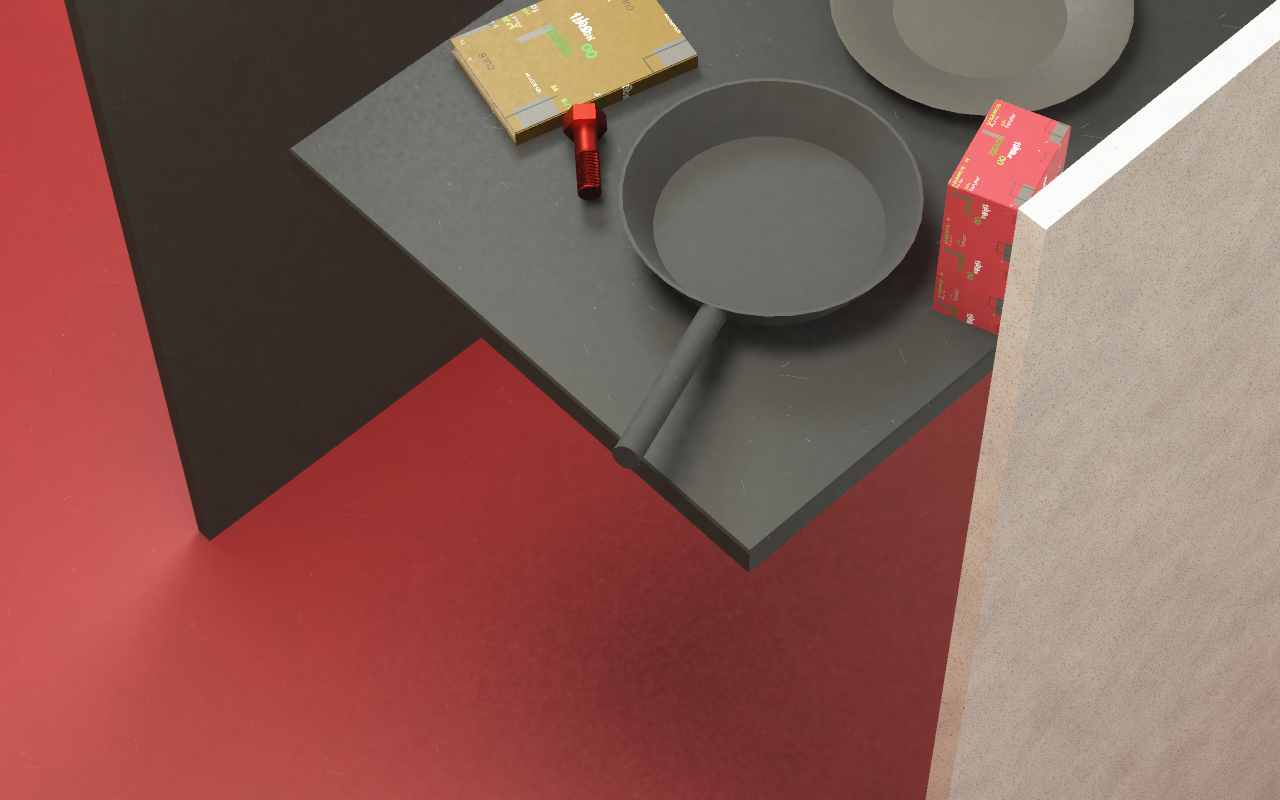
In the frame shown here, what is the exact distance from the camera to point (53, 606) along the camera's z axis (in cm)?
319.6

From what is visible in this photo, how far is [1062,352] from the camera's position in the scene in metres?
1.691

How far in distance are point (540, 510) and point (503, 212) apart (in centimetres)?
97.6

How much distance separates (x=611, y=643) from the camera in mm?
3162

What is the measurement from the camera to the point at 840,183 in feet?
7.655

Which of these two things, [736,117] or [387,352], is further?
[387,352]

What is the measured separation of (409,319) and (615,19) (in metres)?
0.897

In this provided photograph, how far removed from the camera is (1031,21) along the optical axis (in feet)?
7.974

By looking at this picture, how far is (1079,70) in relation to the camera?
2.385 m

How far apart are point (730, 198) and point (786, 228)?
0.054 meters

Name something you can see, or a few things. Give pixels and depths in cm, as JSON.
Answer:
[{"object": "bolt", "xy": [585, 141], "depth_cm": 233.3}, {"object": "book", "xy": [570, 59], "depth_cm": 239.6}]

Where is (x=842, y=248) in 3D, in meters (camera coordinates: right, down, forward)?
(0.161, -0.120, 2.296)

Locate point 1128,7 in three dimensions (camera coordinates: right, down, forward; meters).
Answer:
(0.408, -0.328, 2.418)

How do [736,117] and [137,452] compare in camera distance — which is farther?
[137,452]

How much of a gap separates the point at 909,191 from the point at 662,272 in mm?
209

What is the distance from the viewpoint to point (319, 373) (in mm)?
3188

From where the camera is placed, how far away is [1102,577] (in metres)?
2.036

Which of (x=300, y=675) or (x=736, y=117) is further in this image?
(x=300, y=675)
